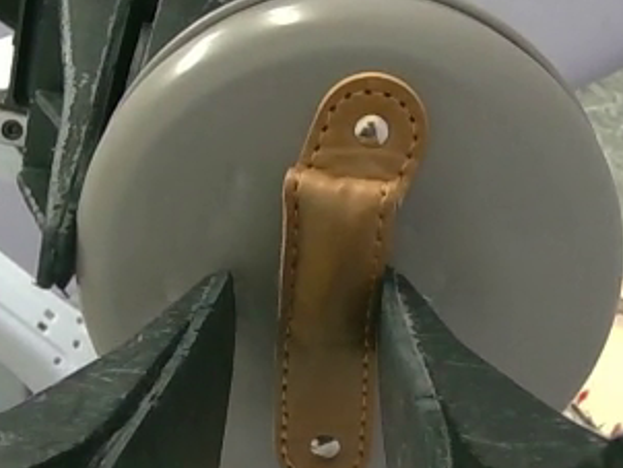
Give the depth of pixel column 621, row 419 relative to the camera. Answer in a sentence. The distance from the camera to pixel column 621, row 419 comes out to 56.2 cm.
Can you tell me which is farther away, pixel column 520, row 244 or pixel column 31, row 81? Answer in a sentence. When pixel column 520, row 244 and pixel column 31, row 81 are compared by camera distance, the farther is pixel column 31, row 81.
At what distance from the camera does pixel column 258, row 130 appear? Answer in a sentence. In camera coordinates, pixel column 258, row 130 has a depth of 14.1 cm.
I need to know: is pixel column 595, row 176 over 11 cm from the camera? Yep.
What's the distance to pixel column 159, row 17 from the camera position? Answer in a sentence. The distance from the camera to pixel column 159, row 17 comes out to 18.8 cm.
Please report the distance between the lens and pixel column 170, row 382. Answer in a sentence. In this image, the depth of pixel column 170, row 382 is roughly 10.2 cm.
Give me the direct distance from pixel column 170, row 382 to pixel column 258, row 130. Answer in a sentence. The actual distance between pixel column 170, row 382 and pixel column 258, row 130 is close to 5.4 cm.
